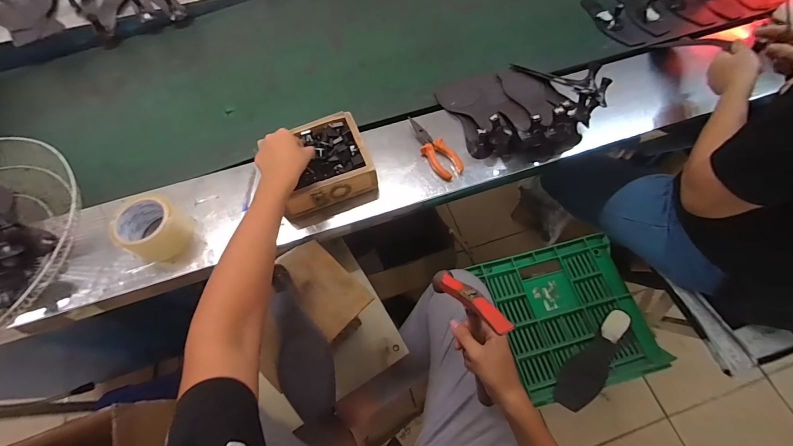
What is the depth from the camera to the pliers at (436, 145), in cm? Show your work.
Opposite edges: (408, 118), (452, 174)
Actual span across the line of sight ≈ 13.9 cm
Span in the image = √((452 − 408)² + (174 − 118)²) = 71 px
Focal length ≈ 340 px
Distance from the camera = focal length × actual span ÷ span in the image = 340 × 13.9 ÷ 71 = 66.6 cm
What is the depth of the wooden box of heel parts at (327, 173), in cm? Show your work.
Opposite edges: (285, 211), (377, 178)
Actual span across the line of sight ≈ 18.2 cm
Span in the image = √((377 − 285)² + (211 − 178)²) = 98 px
Distance from the camera = focal length × actual span ÷ span in the image = 340 × 18.2 ÷ 98 = 63.1 cm
